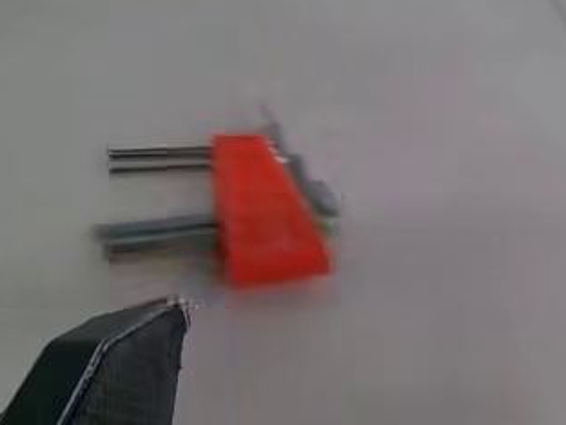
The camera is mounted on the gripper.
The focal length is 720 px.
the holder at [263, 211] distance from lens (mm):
202
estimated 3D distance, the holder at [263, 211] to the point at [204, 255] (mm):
22
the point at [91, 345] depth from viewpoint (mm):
76
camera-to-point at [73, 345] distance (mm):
77
